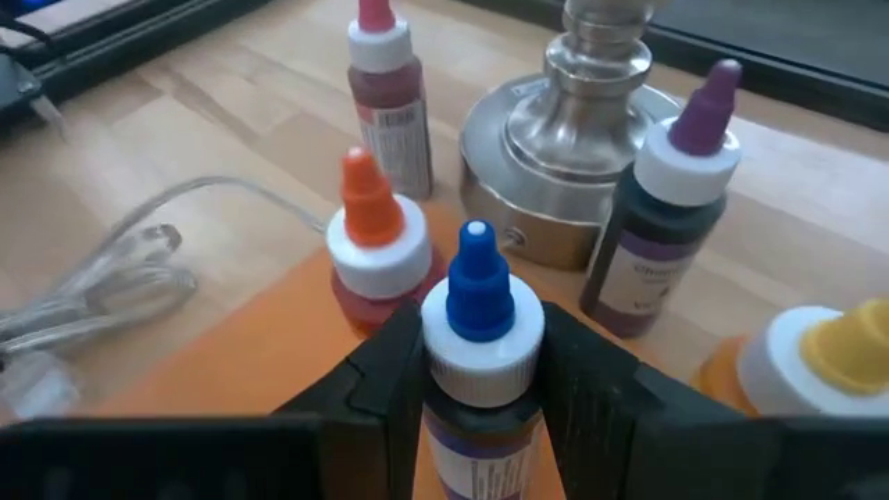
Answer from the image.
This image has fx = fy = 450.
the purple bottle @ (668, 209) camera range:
14.2 centimeters.
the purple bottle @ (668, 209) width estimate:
3.3 centimeters.
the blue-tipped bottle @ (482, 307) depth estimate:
8.7 centimeters.
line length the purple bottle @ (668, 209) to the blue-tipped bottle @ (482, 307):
8.7 centimeters.
